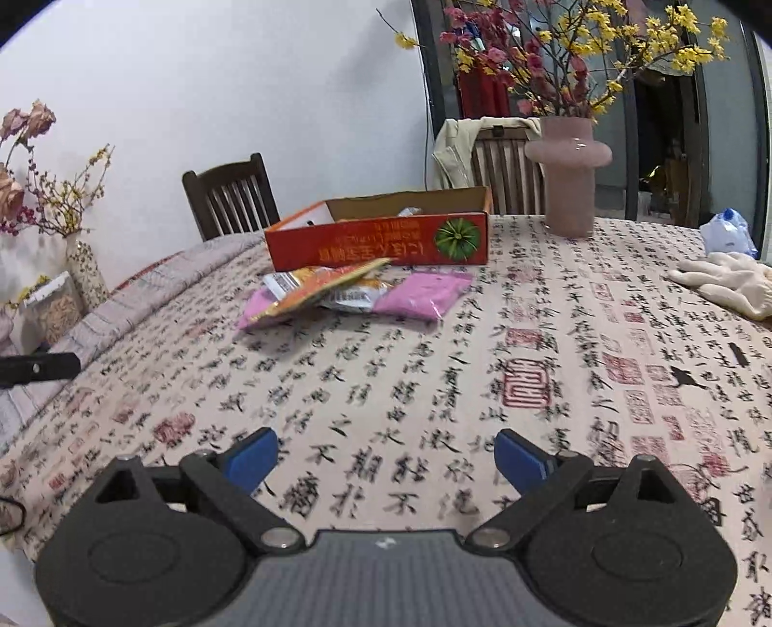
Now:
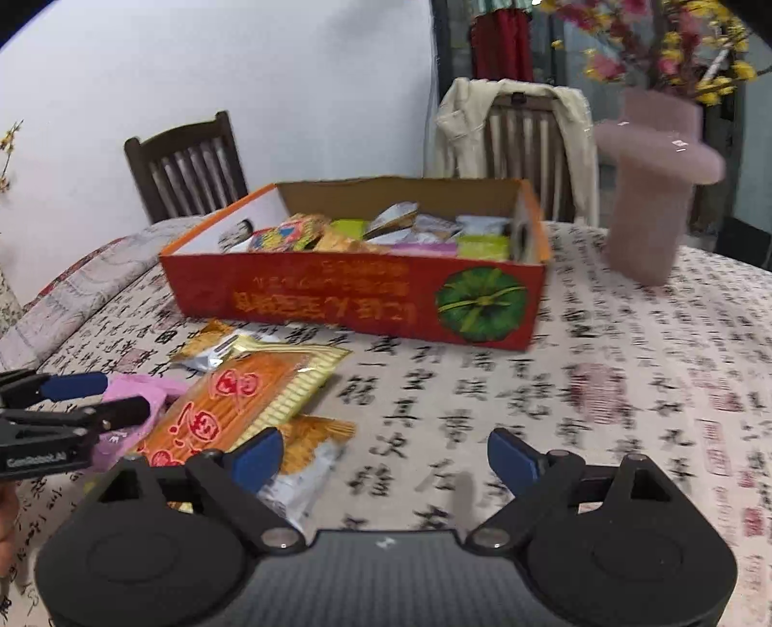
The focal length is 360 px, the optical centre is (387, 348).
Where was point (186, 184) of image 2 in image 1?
[231, 212]
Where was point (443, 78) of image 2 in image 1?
[436, 121]
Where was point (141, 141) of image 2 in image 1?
[197, 174]
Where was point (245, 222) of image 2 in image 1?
[309, 222]
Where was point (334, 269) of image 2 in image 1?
[381, 228]
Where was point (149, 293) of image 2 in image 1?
[237, 271]
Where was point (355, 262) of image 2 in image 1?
[392, 223]
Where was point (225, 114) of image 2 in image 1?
[258, 155]
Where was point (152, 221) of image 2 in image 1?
[205, 240]
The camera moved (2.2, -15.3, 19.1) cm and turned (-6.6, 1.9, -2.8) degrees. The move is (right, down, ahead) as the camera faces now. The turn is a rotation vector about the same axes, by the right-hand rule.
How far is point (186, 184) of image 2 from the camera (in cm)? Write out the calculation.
Match in image 1: (231, 212)
Lens distortion: too large to triangulate
Depth ≈ 82.3 cm
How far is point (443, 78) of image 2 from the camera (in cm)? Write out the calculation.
Match in image 1: (436, 121)
Lens distortion: too large to triangulate
Depth ≈ 128.9 cm
